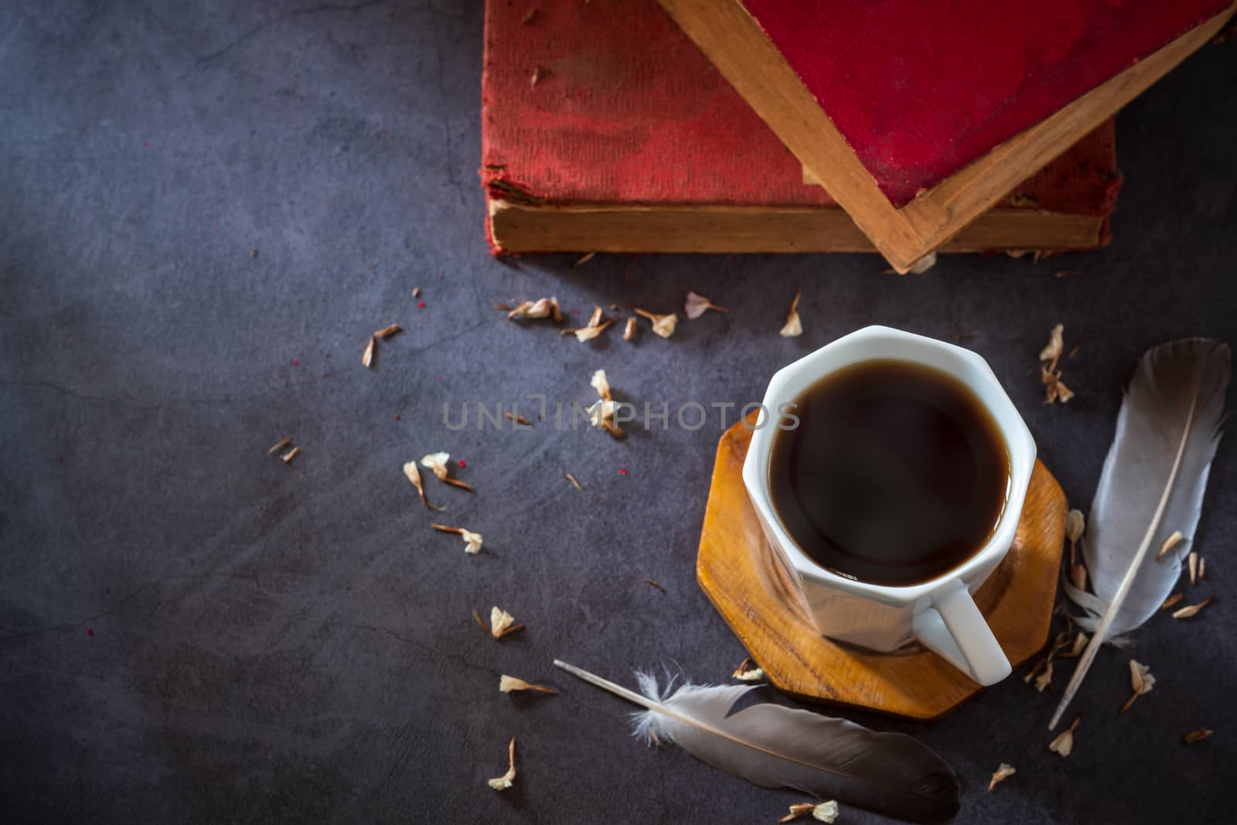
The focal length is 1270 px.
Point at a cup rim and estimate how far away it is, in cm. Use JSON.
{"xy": [814, 373], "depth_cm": 37.9}
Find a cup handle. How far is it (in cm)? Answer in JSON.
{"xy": [962, 636], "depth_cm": 35.5}
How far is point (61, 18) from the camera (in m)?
0.58
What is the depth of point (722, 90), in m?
0.49
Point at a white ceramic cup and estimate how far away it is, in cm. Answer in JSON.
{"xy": [925, 599], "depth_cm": 35.8}
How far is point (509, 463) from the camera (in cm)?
52.0
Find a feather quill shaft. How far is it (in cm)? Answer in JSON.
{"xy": [1144, 478], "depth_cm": 48.4}
